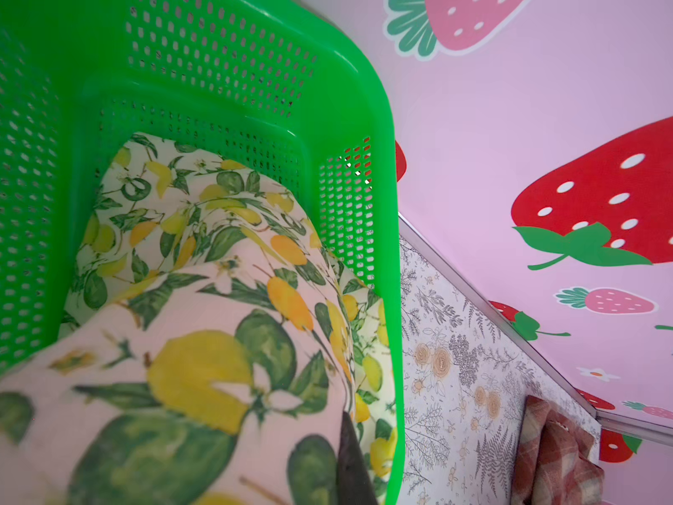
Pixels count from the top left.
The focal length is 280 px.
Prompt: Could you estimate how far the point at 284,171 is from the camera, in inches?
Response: That's 11.9in.

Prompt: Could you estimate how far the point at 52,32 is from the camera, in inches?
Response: That's 7.4in.

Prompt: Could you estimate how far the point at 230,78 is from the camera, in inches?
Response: That's 9.8in.

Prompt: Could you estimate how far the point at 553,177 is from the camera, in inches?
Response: That's 10.8in.

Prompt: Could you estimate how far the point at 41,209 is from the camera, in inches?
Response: That's 7.4in.

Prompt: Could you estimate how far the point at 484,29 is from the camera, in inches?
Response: That's 7.9in.

